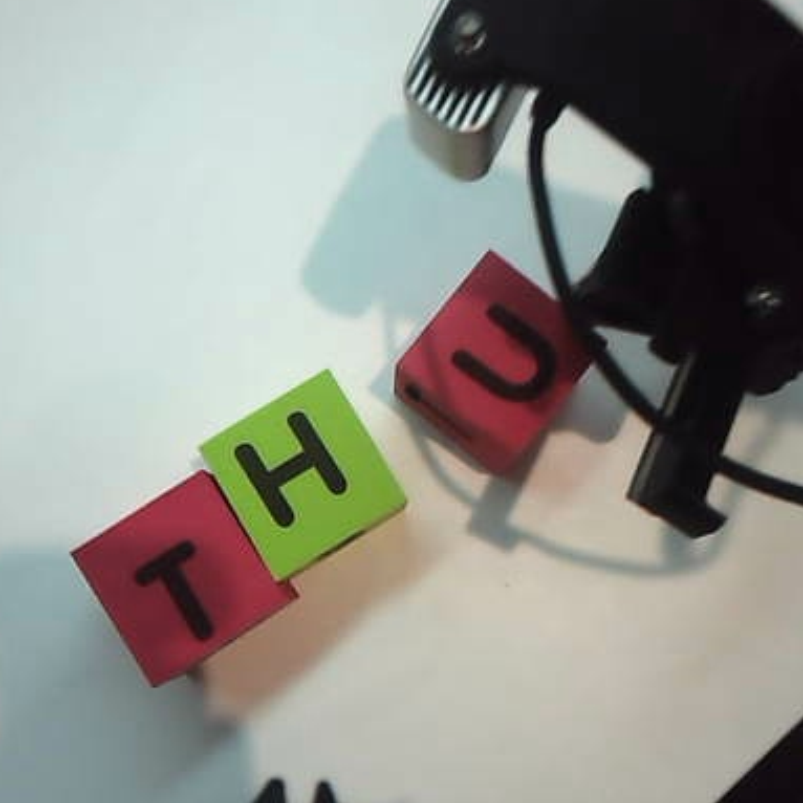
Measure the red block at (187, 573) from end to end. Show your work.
Physical size ≈ 5.0 cm
Edges: (113, 621), (246, 536)
Size in the image = √((246 - 113)² + (621 - 536)²) = 158 px
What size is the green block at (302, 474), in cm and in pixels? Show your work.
Physical size ≈ 5.2 cm
Edges: (262, 407), (343, 542)
Size in the image = √((343 - 262)² + (542 - 407)²) = 157 px
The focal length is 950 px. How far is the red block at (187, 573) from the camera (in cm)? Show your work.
Distance = focal length · physical size / size in the image = 950 · 5.0 / 158 = 30.1 cm
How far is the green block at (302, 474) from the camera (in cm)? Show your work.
Distance = focal length · physical size / size in the image = 950 · 5.2 / 157 = 31.5 cm
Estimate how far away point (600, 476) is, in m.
0.361
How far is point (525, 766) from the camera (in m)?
0.347
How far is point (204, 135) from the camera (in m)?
0.378
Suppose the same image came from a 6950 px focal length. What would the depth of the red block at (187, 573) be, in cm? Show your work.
Distance = focal length · physical size / size in the image = 6950 · 5.0 / 158 = 219.9 cm
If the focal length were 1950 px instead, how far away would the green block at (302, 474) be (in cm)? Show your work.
Distance = focal length · physical size / size in the image = 1950 · 5.2 / 157 = 64.6 cm
